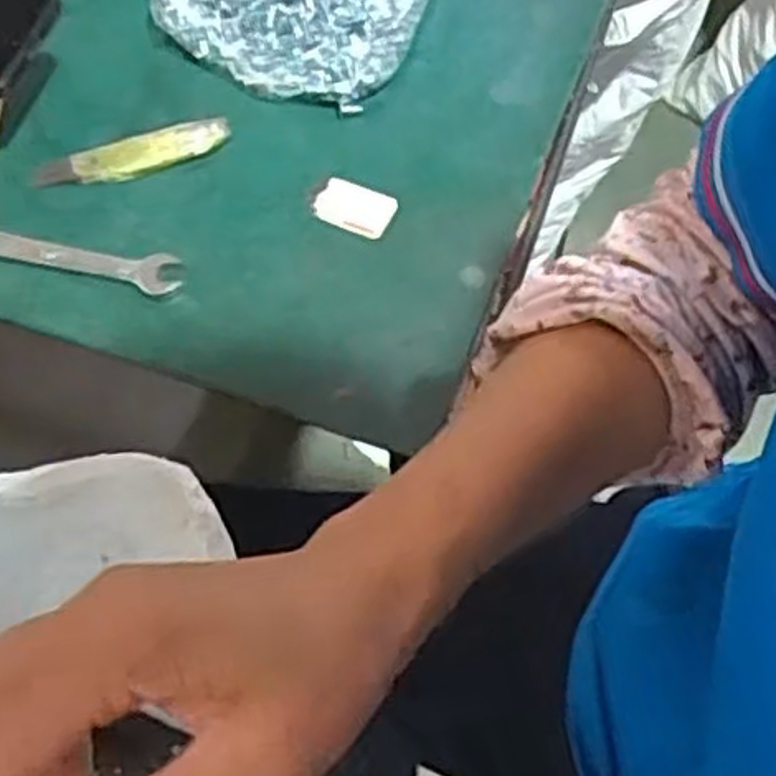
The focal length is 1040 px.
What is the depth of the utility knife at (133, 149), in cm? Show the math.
Edges: (38, 184), (229, 130)
Real size parallel to the image plane ~ 11.0 cm
Apparent size = sqrt((229 - 38)**2 + (184 - 130)**2) = 198 px
Depth = focal length * real size / apparent size = 1040 * 11.0 / 198 = 57.8 cm
